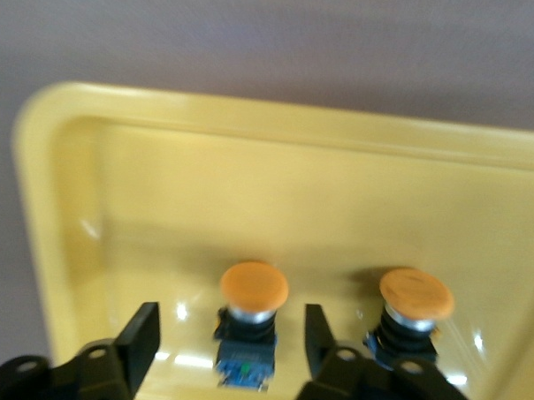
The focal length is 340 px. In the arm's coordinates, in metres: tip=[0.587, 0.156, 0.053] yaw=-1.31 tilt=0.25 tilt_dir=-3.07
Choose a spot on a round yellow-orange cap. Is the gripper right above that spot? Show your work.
Round yellow-orange cap: pixel (254, 287)
Spot straight below the gripper: (241, 272)
Error right in the image ≈ 0.008 m
Error up in the image ≈ -0.005 m
Image right, in the arm's axes = (cos(yaw), sin(yaw)) = (cos(-1.31), sin(-1.31)) = (0.258, -0.966)
Image up, in the arm's axes = (-sin(yaw), cos(yaw)) = (0.966, 0.258)
Move = error right × image right + error up × image up = 0.008 × (0.258, -0.966) + (-0.005) × (0.966, 0.258) = (-0.003, -0.009) m
New position = tip + move = (0.587, 0.156) + (-0.003, -0.009) = (0.584, 0.147) m
Distance to move = √((-0.003)² + (-0.009)²) = 0.009 m
Lined up (within 0.02 m)? 0.009 < 0.02, so yes
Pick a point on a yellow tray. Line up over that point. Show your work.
Yellow tray: pixel (154, 190)
Spot straight below the gripper: (241, 272)
Error right in the image ≈ -0.051 m
Error up in the image ≈ 0.047 m
Image right, in the arm's axes = (cos(yaw), sin(yaw)) = (cos(-1.31), sin(-1.31)) = (0.258, -0.966)
Image up, in the arm's axes = (-sin(yaw), cos(yaw)) = (0.966, 0.258)
Move = error right × image right + error up × image up = -0.051 × (0.258, -0.966) + 0.047 × (0.966, 0.258) = (0.032, 0.061) m
New position = tip + move = (0.587, 0.156) + (0.032, 0.061) = (0.619, 0.217) m
Distance to move = √(0.032² + 0.061²) = 0.069 m
Lined up to begin with (within 0.02 m)? 0.069 ≥ 0.02, so no
